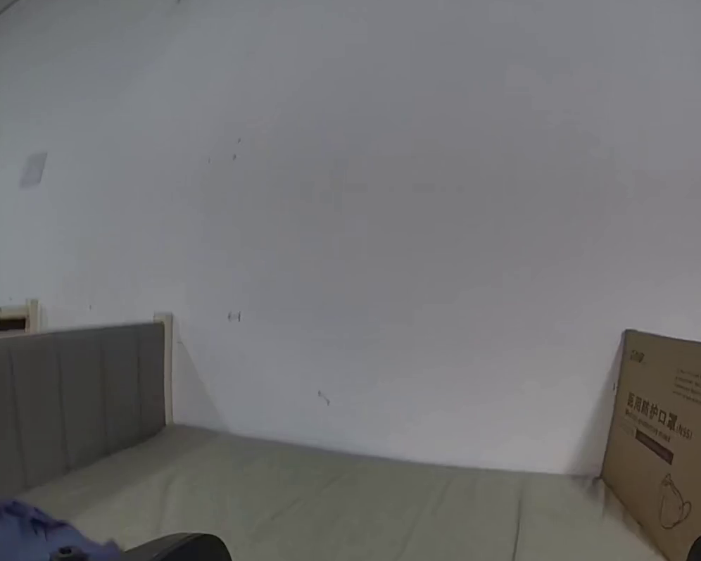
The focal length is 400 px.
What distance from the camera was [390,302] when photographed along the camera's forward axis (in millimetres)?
1204

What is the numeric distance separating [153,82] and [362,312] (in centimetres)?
136.0

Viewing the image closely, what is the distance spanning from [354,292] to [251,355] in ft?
1.325

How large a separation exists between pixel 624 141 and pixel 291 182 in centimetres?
110.4

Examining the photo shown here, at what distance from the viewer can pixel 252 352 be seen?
4.264 feet

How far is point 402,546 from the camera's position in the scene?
66.6 cm

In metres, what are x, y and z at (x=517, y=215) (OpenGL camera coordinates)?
(0.494, 0.212, -1.132)

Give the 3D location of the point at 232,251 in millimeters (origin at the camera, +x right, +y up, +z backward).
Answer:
(-400, 104, -1340)

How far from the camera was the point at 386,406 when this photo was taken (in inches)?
46.63

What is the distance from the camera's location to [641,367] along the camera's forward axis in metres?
0.880

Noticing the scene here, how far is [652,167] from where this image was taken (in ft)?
3.384

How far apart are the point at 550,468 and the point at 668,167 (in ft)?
3.622

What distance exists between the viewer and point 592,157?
3.563ft

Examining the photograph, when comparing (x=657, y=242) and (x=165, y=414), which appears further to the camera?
(x=165, y=414)

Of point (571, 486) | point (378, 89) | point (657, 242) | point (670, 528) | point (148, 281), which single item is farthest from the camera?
point (148, 281)

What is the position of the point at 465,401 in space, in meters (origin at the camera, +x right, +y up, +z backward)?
(0.342, -0.365, -1.129)

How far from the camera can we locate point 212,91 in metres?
1.425

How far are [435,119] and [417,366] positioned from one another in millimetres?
785

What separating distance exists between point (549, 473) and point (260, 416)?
0.966 m

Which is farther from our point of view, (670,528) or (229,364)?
(229,364)

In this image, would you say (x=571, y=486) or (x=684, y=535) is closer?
(x=684, y=535)

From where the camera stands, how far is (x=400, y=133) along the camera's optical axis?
4.059 ft

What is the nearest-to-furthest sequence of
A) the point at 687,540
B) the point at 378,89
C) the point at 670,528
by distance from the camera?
the point at 687,540 → the point at 670,528 → the point at 378,89
